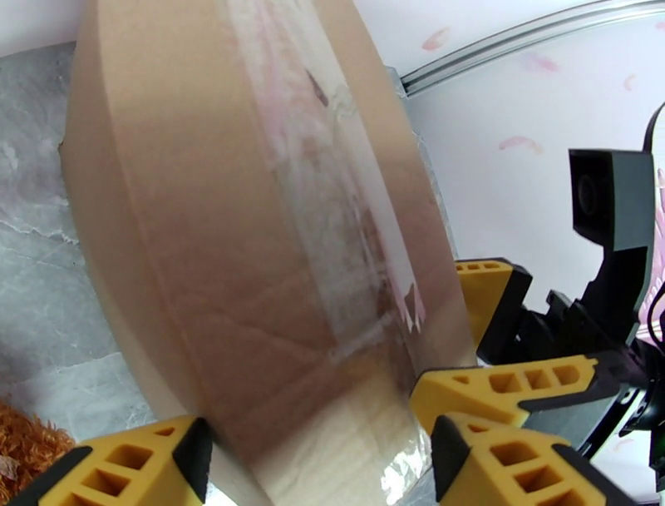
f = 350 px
Question: Calculate the distance from the point at 257,459 to the box at pixel 250,234.
Answer: about 6.0 cm

Question: What is the depth value of the box at pixel 250,234?
Answer: about 8.8 cm

Question: Give the depth of the point at 157,196 relative to the camera.
Answer: about 7.3 cm

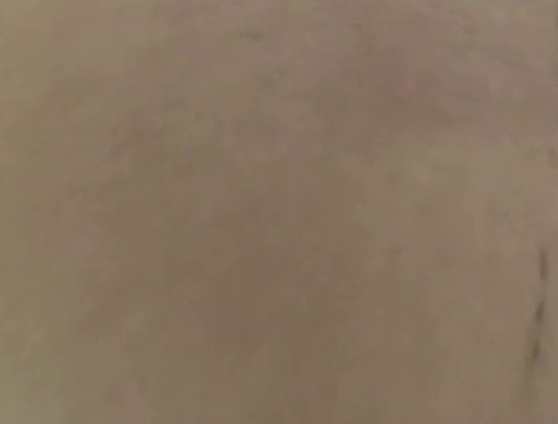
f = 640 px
Question: Calculate the distance from the smeared cardboard panel at pixel 192,253 to the point at 135,298.
Answer: about 0.5 cm

Question: What is the depth value of the point at 111,203?
Answer: about 4.4 cm

Question: Give the depth of the smeared cardboard panel at pixel 192,253 relative to the camera.
Answer: about 4.2 cm

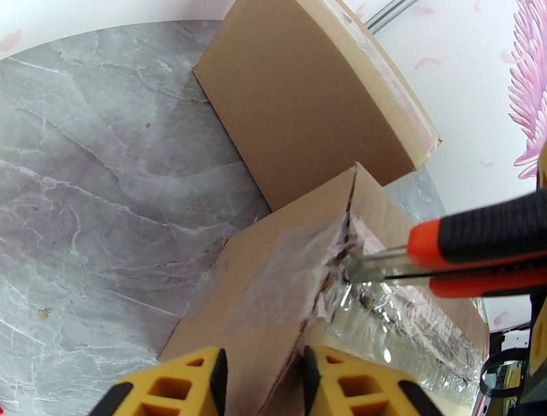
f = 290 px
Question: Calculate the distance from the orange-and-black utility knife at pixel 478,240 to the point at 374,392.
Answer: about 4.7 cm

Question: What is the depth value of the point at 176,47?
Answer: about 31.2 cm

Question: Give the depth of the orange-and-black utility knife at pixel 478,240 relative to the camera.
Answer: about 5.2 cm

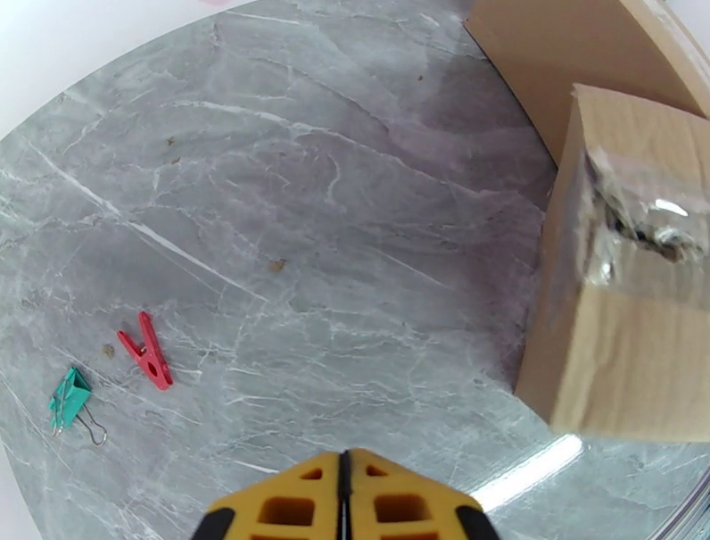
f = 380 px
Question: Calculate the distance from the point at 99,328 to the teal binder clip at pixel 69,398.
Answer: about 6.6 cm

Question: What is the depth value of the teal binder clip at pixel 69,398?
Answer: about 21.1 cm

Question: Give the depth of the red clothespin at pixel 146,349 relative to the camera.
Answer: about 22.7 cm

